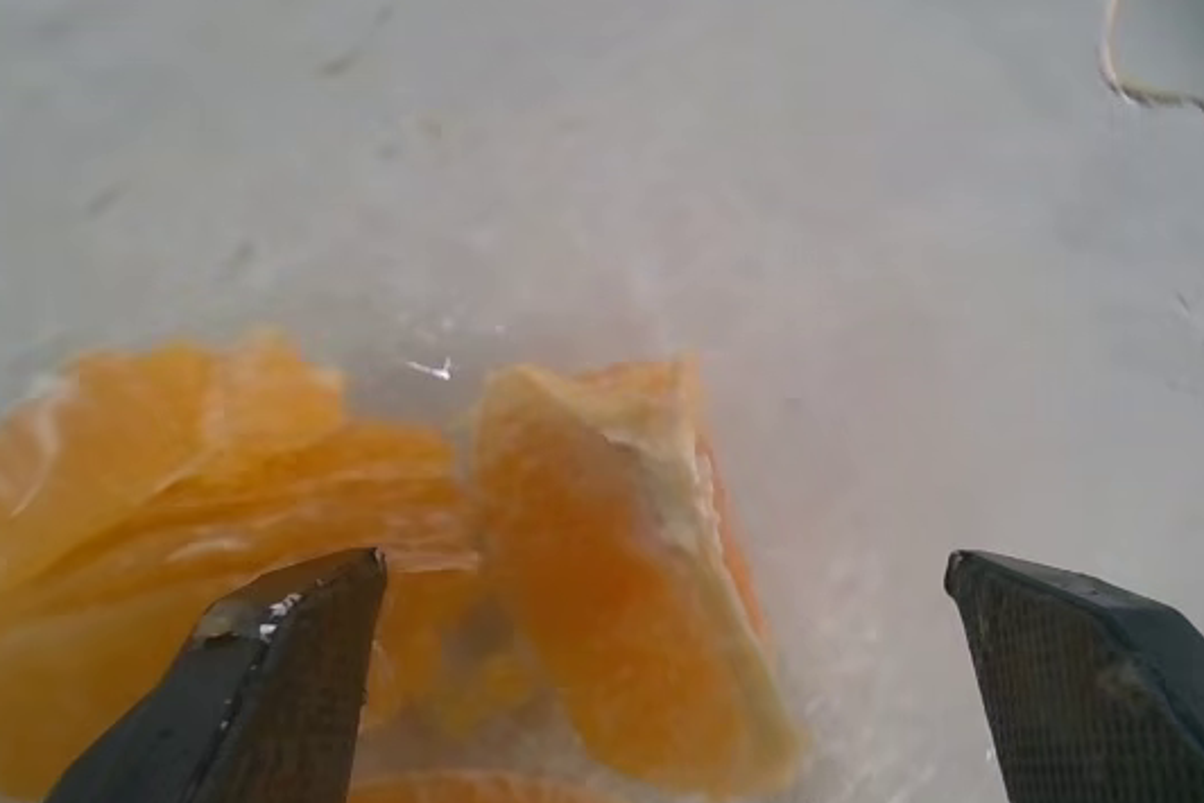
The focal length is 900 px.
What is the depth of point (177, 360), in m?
0.103
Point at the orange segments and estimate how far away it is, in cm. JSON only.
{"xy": [623, 577], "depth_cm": 10.7}
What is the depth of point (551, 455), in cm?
10.8
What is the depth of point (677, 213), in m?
0.163
